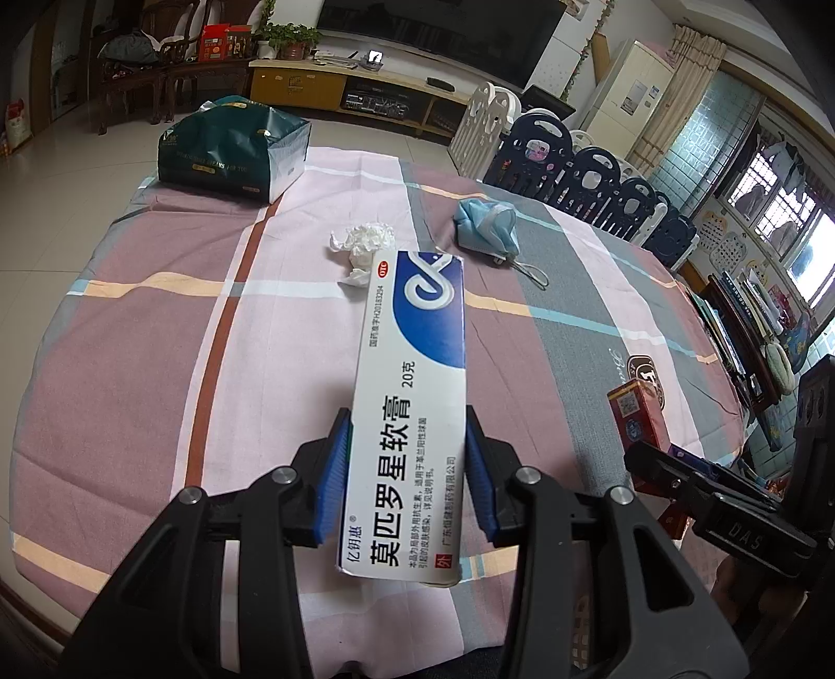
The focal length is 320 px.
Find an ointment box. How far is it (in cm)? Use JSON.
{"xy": [413, 408], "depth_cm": 10.9}
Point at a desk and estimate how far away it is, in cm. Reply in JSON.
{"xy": [157, 366], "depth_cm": 15.6}
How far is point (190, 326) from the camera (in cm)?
18.0
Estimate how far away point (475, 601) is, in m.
0.13
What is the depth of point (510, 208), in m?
0.29
